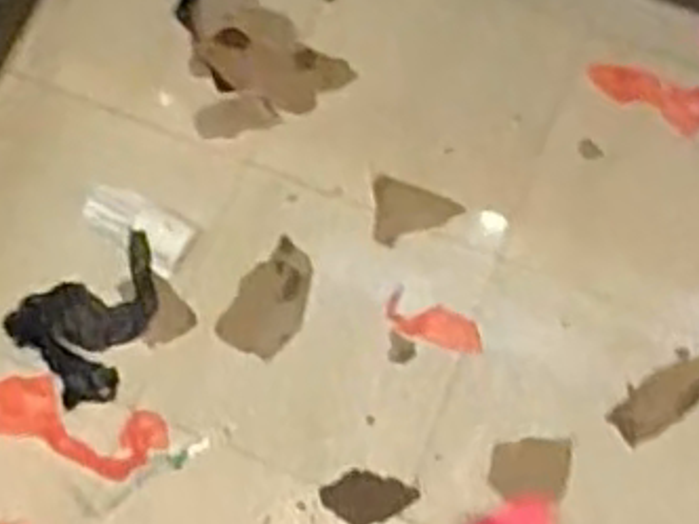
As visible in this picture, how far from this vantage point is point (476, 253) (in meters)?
1.322

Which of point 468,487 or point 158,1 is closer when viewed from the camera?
point 468,487

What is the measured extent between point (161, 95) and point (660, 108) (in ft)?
1.842

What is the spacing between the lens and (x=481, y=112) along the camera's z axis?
1.355m

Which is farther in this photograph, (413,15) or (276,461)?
(413,15)

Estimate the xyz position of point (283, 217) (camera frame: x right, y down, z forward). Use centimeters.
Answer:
(-7.2, -4.8, 133.1)

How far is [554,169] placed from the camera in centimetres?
134.0

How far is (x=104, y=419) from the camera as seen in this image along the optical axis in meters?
1.268

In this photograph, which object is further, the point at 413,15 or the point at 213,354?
the point at 413,15

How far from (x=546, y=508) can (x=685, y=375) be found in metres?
0.208

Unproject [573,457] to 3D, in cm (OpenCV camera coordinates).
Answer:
(23.5, 20.5, 126.8)

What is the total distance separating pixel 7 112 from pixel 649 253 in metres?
0.717

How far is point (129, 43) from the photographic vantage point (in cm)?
137.9

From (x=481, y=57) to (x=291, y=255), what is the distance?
1.035 feet

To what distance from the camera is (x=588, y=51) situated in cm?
138.9

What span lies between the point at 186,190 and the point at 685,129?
22.14 inches

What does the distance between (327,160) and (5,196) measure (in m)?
0.350

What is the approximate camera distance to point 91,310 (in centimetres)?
129.5

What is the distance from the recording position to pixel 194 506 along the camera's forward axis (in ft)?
4.090

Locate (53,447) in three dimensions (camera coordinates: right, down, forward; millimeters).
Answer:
(-303, 190, 1253)

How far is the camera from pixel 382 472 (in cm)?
125.9
